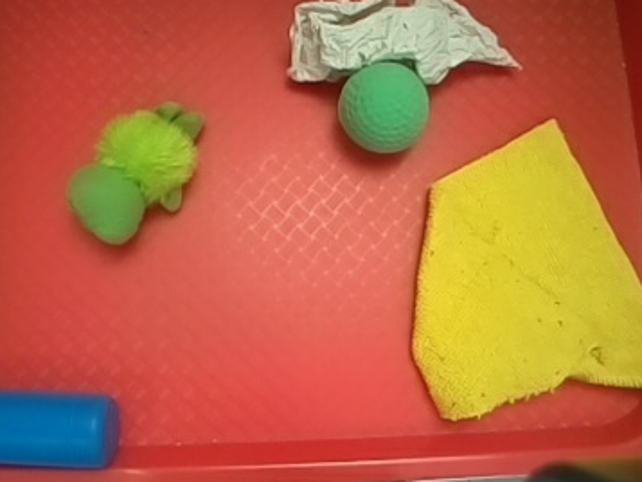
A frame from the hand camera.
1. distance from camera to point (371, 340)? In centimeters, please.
29 cm.
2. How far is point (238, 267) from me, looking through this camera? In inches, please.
11 in.
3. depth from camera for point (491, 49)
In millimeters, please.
301 mm.
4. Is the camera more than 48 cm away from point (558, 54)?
No.
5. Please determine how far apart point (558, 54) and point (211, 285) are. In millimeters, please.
215 mm.
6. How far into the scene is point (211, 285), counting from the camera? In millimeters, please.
286 mm.
